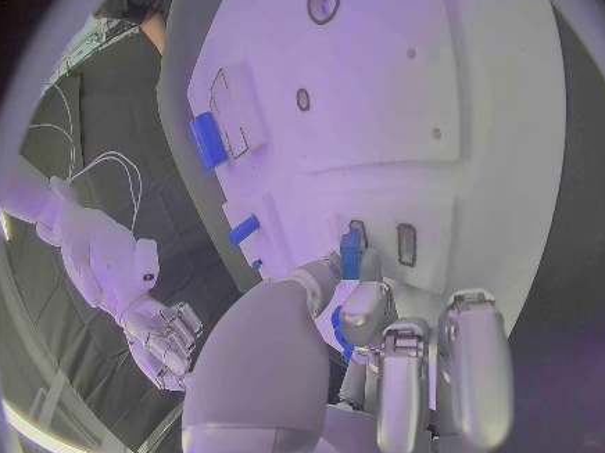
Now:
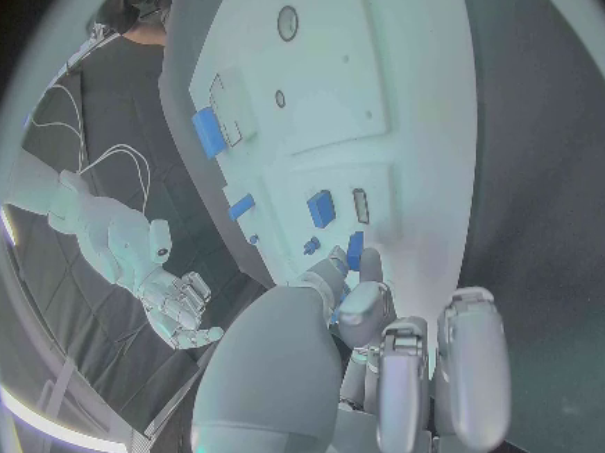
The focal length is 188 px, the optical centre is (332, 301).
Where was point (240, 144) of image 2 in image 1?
[245, 156]
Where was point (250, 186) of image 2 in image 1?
[255, 206]
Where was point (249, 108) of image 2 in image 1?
[258, 112]
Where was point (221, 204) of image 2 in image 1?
[221, 225]
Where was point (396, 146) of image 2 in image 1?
[463, 178]
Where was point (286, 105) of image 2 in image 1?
[311, 109]
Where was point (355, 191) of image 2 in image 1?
[401, 227]
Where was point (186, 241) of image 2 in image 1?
[181, 256]
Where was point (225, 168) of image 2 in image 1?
[225, 183]
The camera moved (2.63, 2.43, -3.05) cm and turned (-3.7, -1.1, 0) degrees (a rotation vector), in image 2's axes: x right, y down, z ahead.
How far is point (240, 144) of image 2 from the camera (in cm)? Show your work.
Match in image 1: (245, 156)
Lens distortion: too large to triangulate
Depth ≈ 19.9 cm
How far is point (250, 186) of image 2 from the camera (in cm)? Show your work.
Match in image 1: (255, 206)
Lens distortion: too large to triangulate
Depth ≈ 22.4 cm
